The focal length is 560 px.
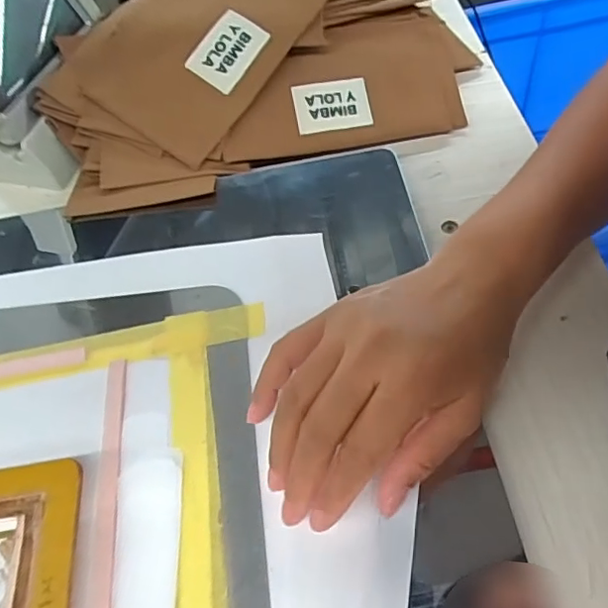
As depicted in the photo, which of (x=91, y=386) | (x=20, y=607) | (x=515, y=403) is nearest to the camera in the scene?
(x=20, y=607)

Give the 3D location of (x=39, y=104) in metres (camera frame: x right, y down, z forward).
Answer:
(-0.203, -0.154, 0.452)

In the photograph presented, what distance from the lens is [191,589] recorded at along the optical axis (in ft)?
0.885

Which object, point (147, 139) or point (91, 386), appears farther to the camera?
point (147, 139)

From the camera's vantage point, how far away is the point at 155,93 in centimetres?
44.9

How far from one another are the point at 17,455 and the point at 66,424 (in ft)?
0.094

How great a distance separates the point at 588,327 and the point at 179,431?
0.246 meters

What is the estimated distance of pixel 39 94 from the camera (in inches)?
17.75

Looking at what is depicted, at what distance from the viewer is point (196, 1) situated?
46.4 centimetres

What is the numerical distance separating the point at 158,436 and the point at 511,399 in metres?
0.194

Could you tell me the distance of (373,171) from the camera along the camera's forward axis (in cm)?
41.0

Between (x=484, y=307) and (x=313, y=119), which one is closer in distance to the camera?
(x=484, y=307)

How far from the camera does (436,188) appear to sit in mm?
411

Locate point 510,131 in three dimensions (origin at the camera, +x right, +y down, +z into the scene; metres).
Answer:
(0.167, -0.140, 0.442)

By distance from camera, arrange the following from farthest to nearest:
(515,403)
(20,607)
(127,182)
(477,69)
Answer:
(477,69) → (127,182) → (515,403) → (20,607)

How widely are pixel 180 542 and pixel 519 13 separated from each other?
0.631 m

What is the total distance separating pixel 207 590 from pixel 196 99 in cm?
34.2

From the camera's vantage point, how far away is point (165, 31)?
46.6 centimetres

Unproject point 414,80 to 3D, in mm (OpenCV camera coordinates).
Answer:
(91, -184, 456)

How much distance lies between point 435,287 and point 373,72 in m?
0.255

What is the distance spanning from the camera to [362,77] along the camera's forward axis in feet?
1.470

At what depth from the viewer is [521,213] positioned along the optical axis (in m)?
0.289

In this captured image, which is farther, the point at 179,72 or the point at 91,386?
the point at 179,72
